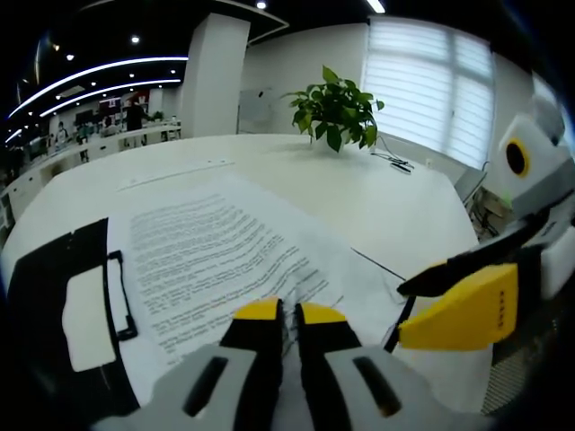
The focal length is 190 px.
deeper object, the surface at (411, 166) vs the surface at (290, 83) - The surface at (290, 83)
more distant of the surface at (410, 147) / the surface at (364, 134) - The surface at (410, 147)
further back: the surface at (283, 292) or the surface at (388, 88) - The surface at (388, 88)
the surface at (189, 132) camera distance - 2.23m
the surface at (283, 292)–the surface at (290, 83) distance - 3.25m
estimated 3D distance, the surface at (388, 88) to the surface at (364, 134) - 1.77m
